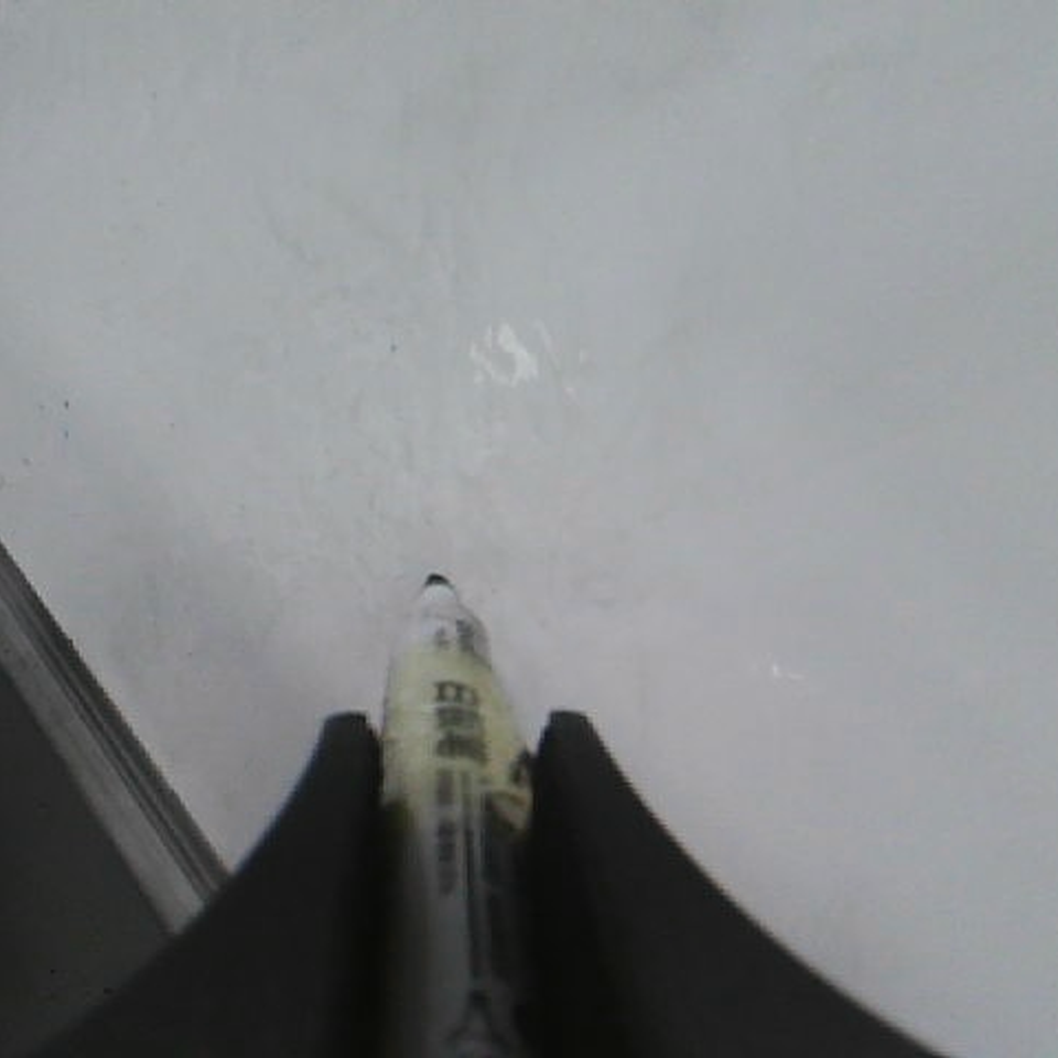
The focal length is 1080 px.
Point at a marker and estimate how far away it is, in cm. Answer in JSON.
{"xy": [452, 750], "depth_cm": 10.0}
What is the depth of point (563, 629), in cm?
20.8
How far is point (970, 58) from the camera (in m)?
0.18
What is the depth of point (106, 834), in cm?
25.7
